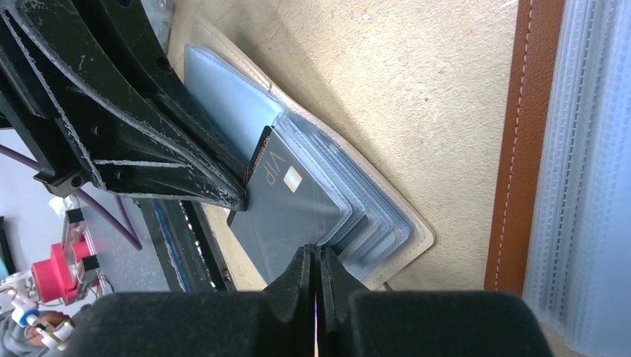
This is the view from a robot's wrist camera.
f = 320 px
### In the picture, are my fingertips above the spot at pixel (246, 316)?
yes

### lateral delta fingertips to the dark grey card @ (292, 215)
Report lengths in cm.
left by 1 cm

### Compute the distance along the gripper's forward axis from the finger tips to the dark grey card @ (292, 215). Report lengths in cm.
about 2 cm

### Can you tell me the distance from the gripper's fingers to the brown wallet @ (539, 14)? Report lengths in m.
about 0.12 m

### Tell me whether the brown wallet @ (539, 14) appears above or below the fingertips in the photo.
above

